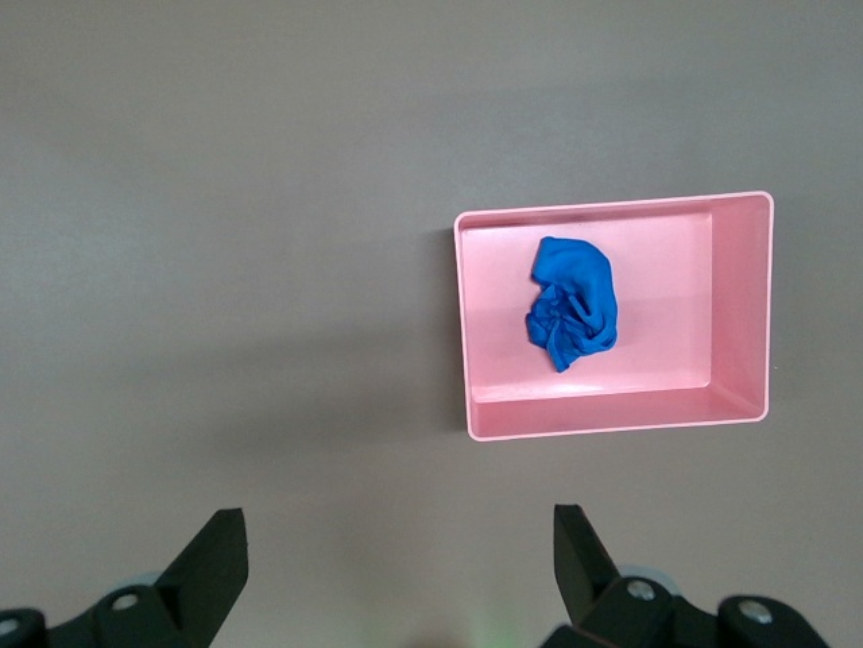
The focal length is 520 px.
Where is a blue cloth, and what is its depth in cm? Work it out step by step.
Location: (573, 313)
Opposite edges: (571, 240), (571, 362)
Apparent size = 362 - 240 = 122 px
Actual size ≈ 14.1 cm
Depth = focal length · actual size / apparent size = 520 · 14.1 / 122 = 60.1 cm
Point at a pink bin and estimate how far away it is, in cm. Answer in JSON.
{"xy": [688, 361], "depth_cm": 63.8}
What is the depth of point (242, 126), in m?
0.597
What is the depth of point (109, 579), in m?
0.699
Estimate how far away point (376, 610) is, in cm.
70.1
